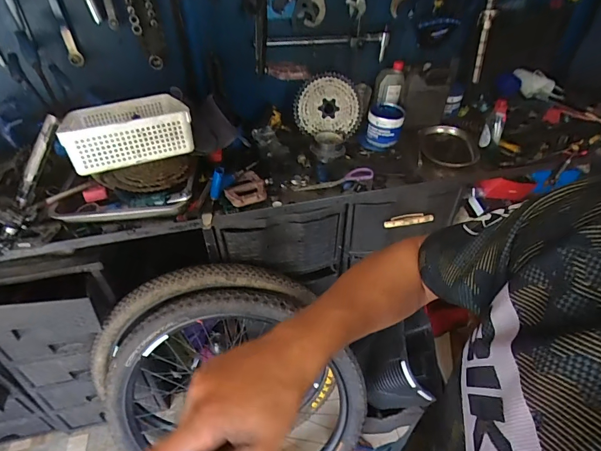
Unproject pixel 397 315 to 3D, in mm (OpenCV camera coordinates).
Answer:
(108, 100, 416)

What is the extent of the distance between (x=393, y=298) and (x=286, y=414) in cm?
17.1

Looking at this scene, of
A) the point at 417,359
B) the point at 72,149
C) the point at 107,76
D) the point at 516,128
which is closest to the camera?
the point at 72,149

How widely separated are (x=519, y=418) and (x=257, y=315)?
2.600 ft

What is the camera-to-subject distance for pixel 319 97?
1107mm

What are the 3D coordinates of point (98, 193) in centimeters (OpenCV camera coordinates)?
(-45.3, -7.1, 84.5)

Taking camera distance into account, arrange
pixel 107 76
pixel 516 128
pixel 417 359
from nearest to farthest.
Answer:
pixel 107 76
pixel 516 128
pixel 417 359

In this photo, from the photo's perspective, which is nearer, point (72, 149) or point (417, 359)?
point (72, 149)

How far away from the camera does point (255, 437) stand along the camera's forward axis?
0.272 metres

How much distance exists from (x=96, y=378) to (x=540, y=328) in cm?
116.0

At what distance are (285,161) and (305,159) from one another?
0.058 meters

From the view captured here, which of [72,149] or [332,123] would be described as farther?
[332,123]

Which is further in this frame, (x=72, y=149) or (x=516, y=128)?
(x=516, y=128)

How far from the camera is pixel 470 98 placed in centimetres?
120.7

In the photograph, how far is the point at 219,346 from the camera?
54.18 inches

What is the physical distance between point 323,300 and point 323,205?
56.9cm

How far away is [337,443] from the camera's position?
107.1 cm

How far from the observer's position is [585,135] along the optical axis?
41.95 inches

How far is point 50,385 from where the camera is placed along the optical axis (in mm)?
1161

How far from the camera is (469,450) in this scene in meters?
0.271

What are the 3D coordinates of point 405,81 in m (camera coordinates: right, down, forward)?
(0.319, -0.437, 1.138)

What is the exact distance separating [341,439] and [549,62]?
1356 mm

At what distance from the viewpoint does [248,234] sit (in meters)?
0.945
